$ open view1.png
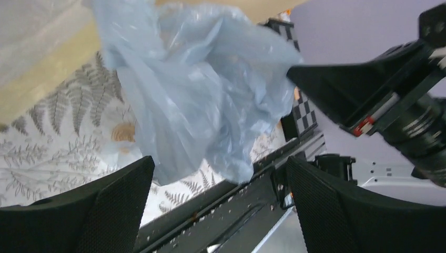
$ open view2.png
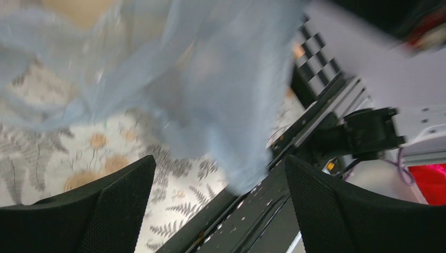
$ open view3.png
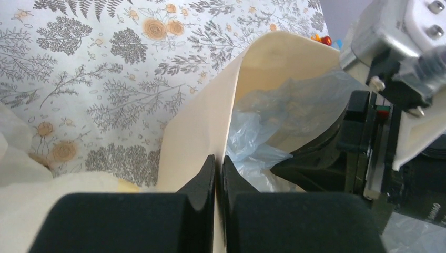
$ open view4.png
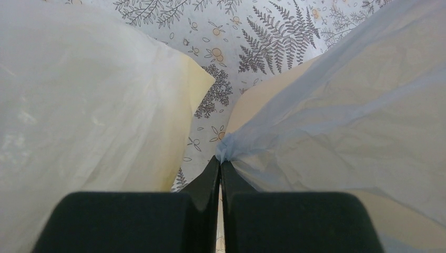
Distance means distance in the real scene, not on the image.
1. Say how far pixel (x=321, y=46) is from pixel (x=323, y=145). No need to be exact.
8 in
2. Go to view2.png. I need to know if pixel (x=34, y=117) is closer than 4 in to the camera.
no
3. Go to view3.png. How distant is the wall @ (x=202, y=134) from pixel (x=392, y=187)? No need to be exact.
5 in
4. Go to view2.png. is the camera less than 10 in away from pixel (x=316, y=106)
no
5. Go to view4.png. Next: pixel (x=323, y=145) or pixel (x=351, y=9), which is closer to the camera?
pixel (x=323, y=145)
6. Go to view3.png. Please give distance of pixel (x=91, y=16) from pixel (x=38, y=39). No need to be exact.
3 in
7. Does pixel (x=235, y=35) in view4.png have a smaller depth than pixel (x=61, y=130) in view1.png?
no
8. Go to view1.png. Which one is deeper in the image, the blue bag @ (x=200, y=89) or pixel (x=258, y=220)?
pixel (x=258, y=220)
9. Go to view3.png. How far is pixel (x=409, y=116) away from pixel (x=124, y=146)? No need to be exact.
14 in
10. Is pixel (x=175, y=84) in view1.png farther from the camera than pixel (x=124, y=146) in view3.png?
no
